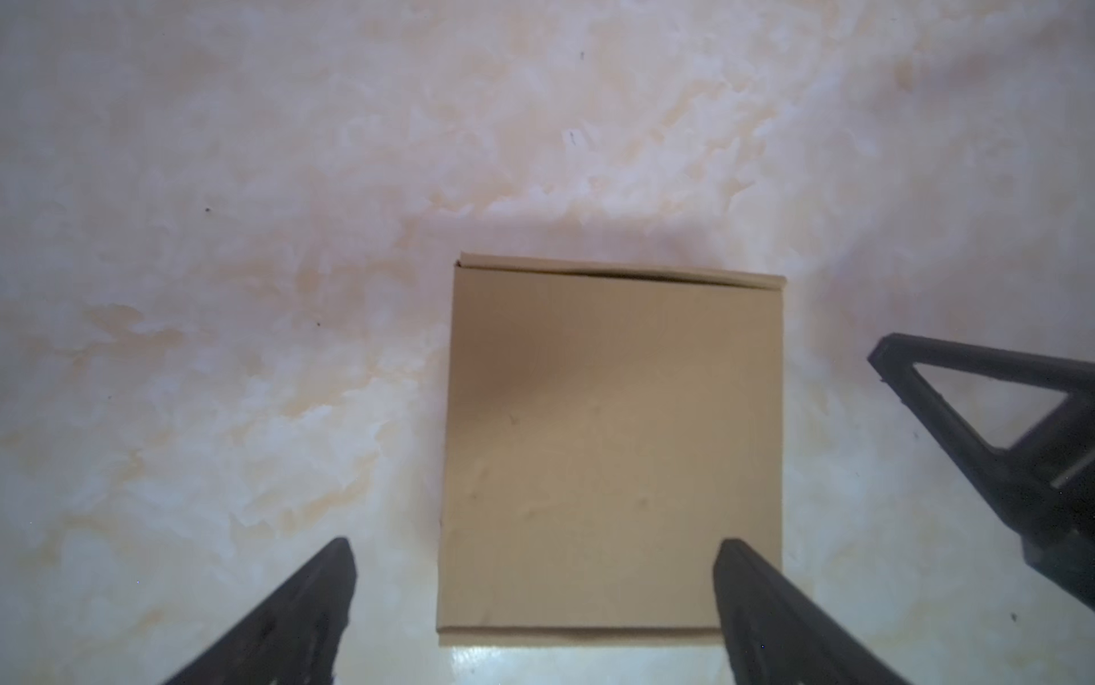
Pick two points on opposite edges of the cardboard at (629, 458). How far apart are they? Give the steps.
Physical size ≈ 15.3 cm
Edge pixels: (446, 448), (780, 467)
Size in the image = √((780 − 446)² + (467 − 448)²) = 335 px
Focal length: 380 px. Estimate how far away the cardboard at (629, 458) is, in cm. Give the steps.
Distance from the camera = focal length × physical size / size in the image = 380 × 15.3 / 335 = 17.4 cm
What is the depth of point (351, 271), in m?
0.213
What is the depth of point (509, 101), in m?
0.226
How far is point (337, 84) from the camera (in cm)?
21.8
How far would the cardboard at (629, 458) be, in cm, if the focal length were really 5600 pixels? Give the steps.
Distance from the camera = focal length × physical size / size in the image = 5600 × 15.3 / 335 = 255.8 cm
